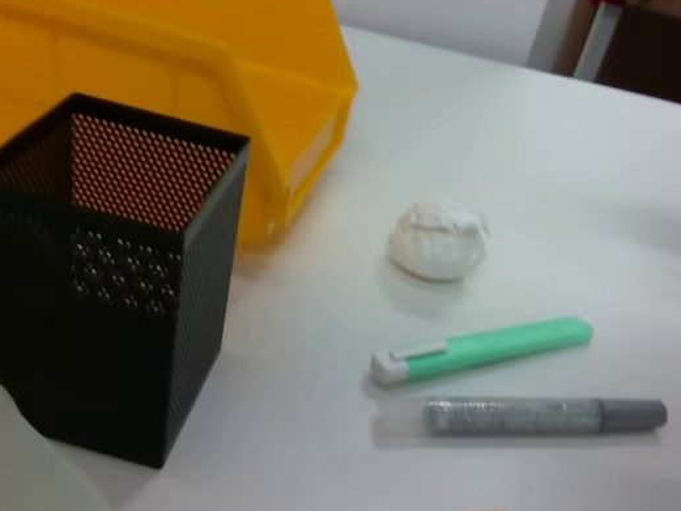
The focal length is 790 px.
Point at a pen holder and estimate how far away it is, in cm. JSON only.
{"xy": [106, 289], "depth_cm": 25.5}
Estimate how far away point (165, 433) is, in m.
0.283
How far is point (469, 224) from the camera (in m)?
0.406
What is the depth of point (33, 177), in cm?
28.2
